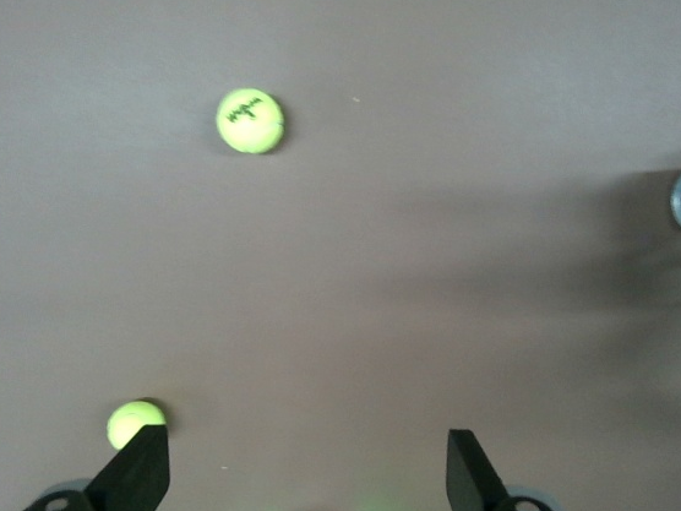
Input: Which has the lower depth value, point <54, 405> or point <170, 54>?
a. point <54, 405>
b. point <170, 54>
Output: b. point <170, 54>
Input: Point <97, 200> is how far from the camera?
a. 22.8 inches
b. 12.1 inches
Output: a. 22.8 inches
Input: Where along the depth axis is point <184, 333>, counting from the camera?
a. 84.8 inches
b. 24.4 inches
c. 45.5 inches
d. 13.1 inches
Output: b. 24.4 inches
